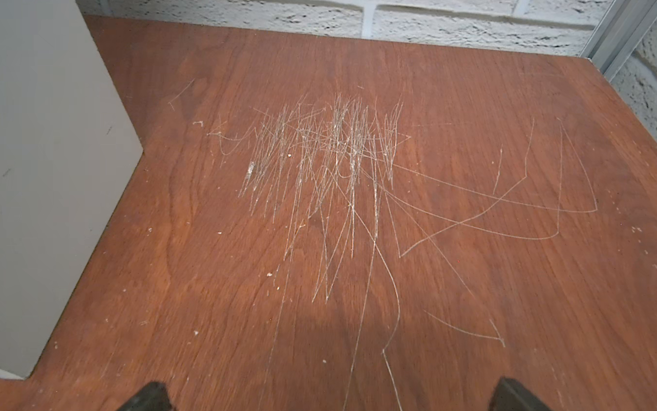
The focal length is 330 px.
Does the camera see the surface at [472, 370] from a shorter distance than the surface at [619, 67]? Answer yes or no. Yes.
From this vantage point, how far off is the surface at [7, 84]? 5.5 inches.
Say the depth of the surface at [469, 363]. 6.4 inches.
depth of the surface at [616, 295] 7.5 inches.
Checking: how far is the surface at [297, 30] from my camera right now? 15.7 inches.
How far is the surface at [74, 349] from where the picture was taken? 6.3 inches.
